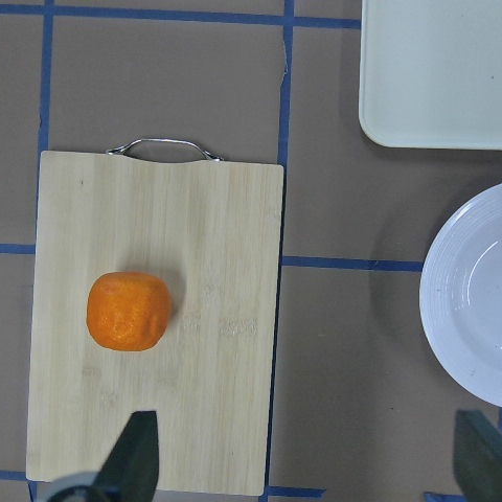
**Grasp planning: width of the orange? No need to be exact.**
Approximately 73 millimeters.

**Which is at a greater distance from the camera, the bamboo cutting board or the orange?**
The bamboo cutting board, I'd say.

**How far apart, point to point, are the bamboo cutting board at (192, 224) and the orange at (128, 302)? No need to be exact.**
My estimate is 108 millimeters.

